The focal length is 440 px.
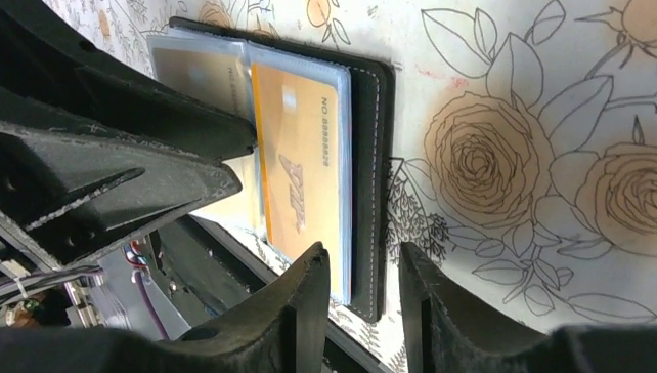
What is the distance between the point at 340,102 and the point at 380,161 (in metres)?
0.023

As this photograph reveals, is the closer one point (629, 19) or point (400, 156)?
point (629, 19)

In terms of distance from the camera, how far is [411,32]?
12.5 centimetres

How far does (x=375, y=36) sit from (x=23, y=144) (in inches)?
5.26

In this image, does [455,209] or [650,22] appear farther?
[455,209]

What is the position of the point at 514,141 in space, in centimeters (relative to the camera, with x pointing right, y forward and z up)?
(4.8, 11.0, 1.1)

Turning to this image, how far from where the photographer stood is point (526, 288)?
121 mm

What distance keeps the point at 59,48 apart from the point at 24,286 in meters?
0.690

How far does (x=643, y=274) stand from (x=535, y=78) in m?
0.052

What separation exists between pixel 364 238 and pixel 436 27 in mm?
78

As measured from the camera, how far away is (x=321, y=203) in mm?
171

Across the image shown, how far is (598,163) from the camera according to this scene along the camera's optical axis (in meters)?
0.095

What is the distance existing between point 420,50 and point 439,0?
0.048 ft

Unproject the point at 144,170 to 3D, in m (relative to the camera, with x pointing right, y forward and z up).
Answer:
(-0.069, 0.174, 0.006)

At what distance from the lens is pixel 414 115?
0.438ft

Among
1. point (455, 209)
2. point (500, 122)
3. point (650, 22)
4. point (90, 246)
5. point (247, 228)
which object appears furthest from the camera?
point (247, 228)

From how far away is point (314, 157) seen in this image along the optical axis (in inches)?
6.48

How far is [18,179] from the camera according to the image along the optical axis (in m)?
0.175

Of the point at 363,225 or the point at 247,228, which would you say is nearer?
the point at 363,225

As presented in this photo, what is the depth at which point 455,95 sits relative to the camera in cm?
12.0

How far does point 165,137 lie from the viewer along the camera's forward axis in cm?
20.4

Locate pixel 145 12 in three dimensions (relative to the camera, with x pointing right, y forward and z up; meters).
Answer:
(-0.106, 0.270, 0.102)

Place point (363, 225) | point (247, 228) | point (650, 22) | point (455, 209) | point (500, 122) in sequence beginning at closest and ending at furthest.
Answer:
point (650, 22) → point (500, 122) → point (455, 209) → point (363, 225) → point (247, 228)
